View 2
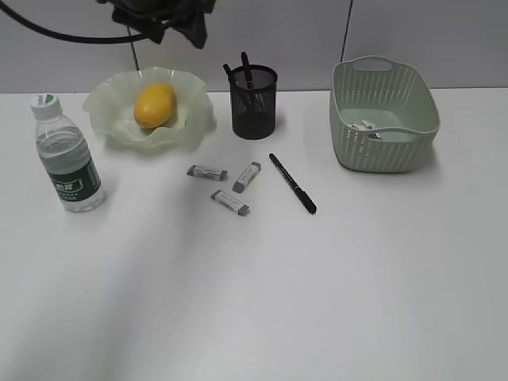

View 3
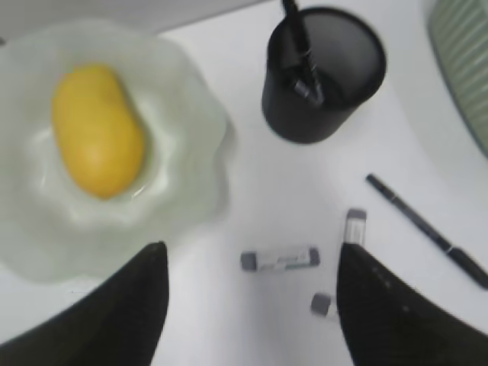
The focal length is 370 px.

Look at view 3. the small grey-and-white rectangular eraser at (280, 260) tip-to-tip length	6.7 cm
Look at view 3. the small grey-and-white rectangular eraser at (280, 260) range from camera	31.8 cm
